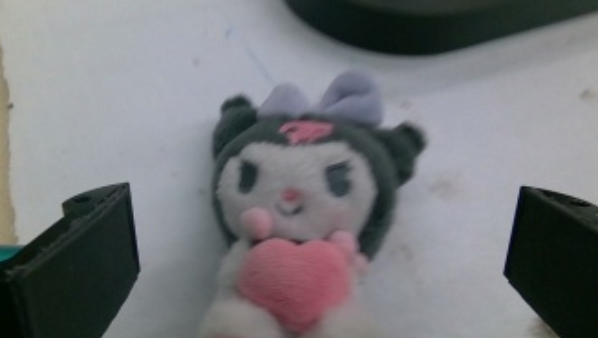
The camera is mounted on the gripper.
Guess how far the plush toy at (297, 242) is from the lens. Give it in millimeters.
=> It's roughly 119 mm from the lens.
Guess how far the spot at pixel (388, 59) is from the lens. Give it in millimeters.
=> It's roughly 249 mm from the lens.
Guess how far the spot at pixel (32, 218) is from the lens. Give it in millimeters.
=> It's roughly 162 mm from the lens.
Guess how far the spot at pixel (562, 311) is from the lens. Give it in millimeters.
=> It's roughly 82 mm from the lens.
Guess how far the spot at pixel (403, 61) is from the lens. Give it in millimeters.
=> It's roughly 250 mm from the lens.
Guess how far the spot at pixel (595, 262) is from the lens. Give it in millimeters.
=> It's roughly 75 mm from the lens.
